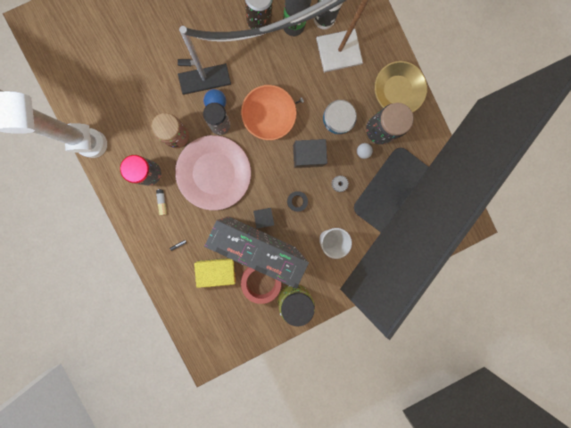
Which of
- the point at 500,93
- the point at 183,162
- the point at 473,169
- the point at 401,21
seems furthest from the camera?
the point at 401,21

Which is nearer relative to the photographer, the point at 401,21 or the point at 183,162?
the point at 183,162

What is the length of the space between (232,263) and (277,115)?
1.325 feet

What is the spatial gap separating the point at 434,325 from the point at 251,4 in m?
1.669

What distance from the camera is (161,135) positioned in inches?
35.87

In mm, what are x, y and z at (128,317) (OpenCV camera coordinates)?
(-734, 485, 1854)

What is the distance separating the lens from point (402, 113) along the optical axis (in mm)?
932

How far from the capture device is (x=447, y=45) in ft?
6.316

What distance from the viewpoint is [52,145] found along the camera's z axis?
1.816 meters

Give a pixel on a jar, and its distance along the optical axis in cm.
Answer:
[390,123], 93.0 cm

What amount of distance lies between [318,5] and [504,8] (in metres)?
1.660

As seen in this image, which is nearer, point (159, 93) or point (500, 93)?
point (500, 93)

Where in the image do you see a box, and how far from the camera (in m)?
[257, 251], 0.765 m

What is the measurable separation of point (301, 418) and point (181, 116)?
1562 mm

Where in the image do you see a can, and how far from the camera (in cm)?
(140, 170), 91.2 cm

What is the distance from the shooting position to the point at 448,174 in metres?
0.842

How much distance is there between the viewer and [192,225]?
1.042 metres

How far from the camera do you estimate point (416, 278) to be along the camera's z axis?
0.663 metres

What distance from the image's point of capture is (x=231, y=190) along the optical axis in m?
1.039

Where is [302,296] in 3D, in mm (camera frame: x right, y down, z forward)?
(42, 199, 957)
